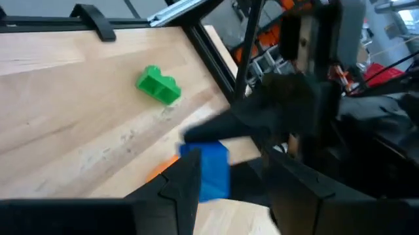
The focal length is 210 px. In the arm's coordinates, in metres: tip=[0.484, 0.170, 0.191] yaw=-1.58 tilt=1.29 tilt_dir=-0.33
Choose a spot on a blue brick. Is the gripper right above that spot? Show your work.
Blue brick: pixel (208, 169)
Going straight down, the gripper lands at: (215, 162)
Error right in the image: about 0.001 m
Error up in the image: about -0.001 m
Image right, in the arm's axes = (cos(yaw), sin(yaw)) = (cos(-1.58), sin(-1.58)) = (-0.009, -1.000)
Image up, in the arm's axes = (-sin(yaw), cos(yaw)) = (1.000, -0.009)
Move = error right * image right + error up * image up = 0.001 * (-0.009, -1.000) + (-0.001) * (1.000, -0.009) = (-0.001, -0.001) m
New position = tip + move = (0.484, 0.170) + (-0.001, -0.001) = (0.483, 0.169) m
Length of the move = sqrt((-0.001)^2 + (-0.001)^2) = 0.001 m
Lined up (within 0.02 m)? 0.001 < 0.02, so yes
